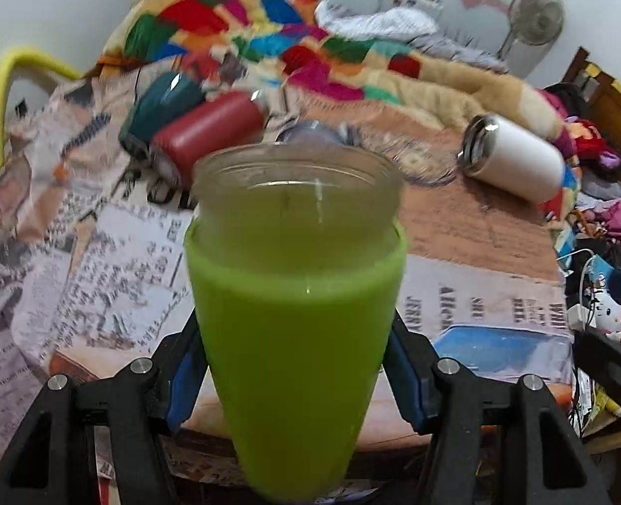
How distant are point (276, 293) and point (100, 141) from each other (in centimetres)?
53.1

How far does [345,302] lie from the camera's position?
0.08 m

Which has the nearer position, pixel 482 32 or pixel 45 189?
pixel 45 189

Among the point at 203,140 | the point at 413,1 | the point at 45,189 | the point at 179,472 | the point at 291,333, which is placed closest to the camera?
the point at 291,333

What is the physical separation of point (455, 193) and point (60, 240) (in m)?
0.47

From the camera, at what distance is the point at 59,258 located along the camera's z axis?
25.8 centimetres

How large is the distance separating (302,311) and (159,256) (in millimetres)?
198

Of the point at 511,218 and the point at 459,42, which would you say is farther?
the point at 459,42

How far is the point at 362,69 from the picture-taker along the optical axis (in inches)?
24.30

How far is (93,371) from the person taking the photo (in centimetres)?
17.4

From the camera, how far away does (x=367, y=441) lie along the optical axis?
191 millimetres

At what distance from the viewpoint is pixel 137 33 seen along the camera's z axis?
1.609ft

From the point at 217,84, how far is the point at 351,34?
53.3cm

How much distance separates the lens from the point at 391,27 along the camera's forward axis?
723mm

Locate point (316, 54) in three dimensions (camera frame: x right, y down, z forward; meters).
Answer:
(0.019, -0.442, 0.585)

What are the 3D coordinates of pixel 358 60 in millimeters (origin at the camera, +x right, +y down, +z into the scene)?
(123, -468, 640)

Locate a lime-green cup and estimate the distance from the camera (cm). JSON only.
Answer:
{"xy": [295, 331], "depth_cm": 7.7}

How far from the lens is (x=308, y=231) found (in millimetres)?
76
